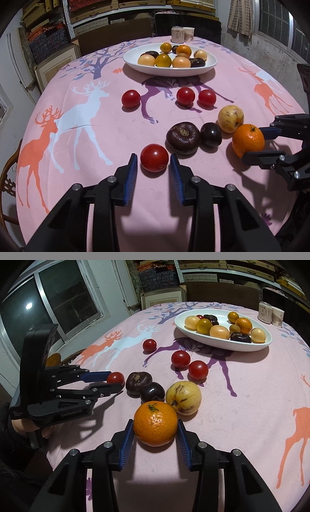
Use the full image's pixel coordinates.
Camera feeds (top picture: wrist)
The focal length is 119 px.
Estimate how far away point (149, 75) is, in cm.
25.8
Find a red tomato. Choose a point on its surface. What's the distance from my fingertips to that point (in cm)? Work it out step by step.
Where the fingertips would meet: at (153, 158), depth ≈ 13.1 cm
Red tomato: at (154, 157), depth ≈ 11.3 cm
Ahead = object depth − fingertip depth = 11.3 − 13.1 = -1.8 cm
Right of the fingertips ≈ 0.2 cm
Down from the fingertips ≈ -0.6 cm
Total distance = √(ahead² + right² + down²) = √((-1.8)² + 0.2² + (-0.6)²) = 1.9 cm
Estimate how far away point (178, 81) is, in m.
0.239
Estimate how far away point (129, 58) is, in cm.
28.8
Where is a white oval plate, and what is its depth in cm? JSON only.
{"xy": [135, 65], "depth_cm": 22.0}
